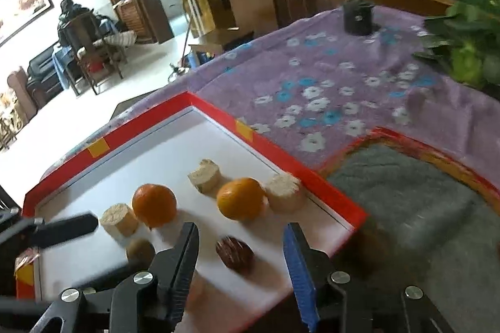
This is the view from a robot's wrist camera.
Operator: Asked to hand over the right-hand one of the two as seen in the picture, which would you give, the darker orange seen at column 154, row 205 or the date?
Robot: The date
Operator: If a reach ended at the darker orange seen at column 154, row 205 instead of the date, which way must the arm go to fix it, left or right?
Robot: Right
